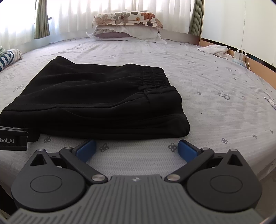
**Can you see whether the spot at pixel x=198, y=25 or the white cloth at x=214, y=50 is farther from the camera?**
The spot at pixel x=198, y=25

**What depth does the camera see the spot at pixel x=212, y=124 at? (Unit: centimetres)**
~18.7 centimetres

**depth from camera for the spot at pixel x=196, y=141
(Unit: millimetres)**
~156 millimetres

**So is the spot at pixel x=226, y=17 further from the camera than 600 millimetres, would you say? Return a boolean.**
True

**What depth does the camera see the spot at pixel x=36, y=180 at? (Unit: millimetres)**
~42 millimetres

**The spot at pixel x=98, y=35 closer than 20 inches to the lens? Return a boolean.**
False

